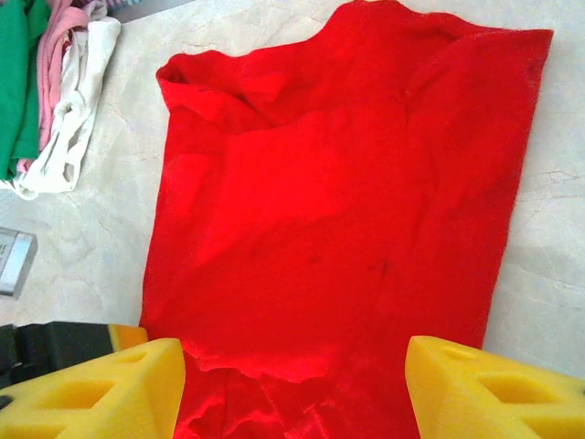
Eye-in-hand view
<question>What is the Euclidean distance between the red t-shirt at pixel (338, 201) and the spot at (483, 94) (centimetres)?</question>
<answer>9.1 cm</answer>
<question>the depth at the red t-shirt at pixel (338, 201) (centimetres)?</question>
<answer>21.0 cm</answer>
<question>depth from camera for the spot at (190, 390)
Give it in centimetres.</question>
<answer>24.7 cm</answer>
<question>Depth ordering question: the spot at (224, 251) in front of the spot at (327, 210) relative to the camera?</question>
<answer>no</answer>
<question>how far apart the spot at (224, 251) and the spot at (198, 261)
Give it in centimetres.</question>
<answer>2.2 cm</answer>
